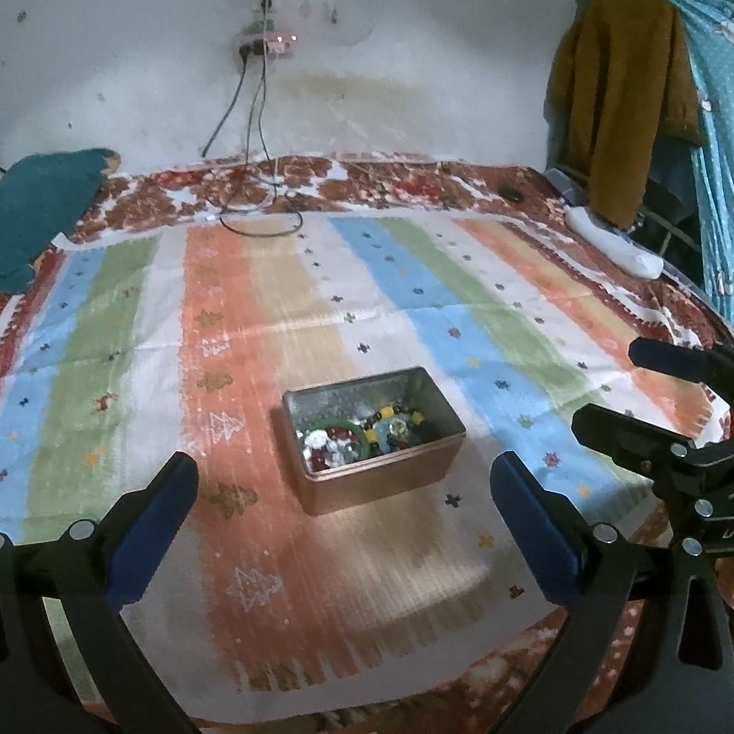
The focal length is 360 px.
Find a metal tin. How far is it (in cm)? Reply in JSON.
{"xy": [332, 489], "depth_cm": 26.6}
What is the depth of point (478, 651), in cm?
18.9
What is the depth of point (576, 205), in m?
1.057
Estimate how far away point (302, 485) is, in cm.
27.0
